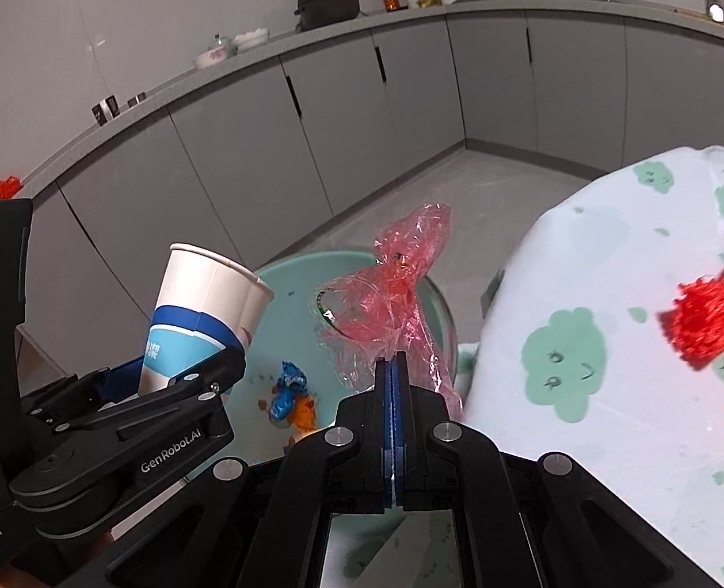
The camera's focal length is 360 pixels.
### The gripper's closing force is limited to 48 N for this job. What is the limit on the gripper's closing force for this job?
The gripper's closing force is limited to 48 N.

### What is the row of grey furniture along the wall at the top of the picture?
It is a row of kitchen cabinets beneath a countertop.

### Along the optical axis, what's the offset from the pale green-patterned cloth near (619,417) to point (462,188) (mm)? A rough figure will do.
~1316 mm

### How far does the camera sit from point (495,119) (mm)? A rough figure will do.
~1417 mm

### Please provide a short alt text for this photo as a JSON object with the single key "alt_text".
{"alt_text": "A robotic gripper in a kitchen with grey cabinets, near a pink plastic bag and a bin."}

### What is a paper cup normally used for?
A paper cup is normally used for holding drinks.

### What's the depth to point (308,68) (mm)? A rough figure will do.
~1005 mm

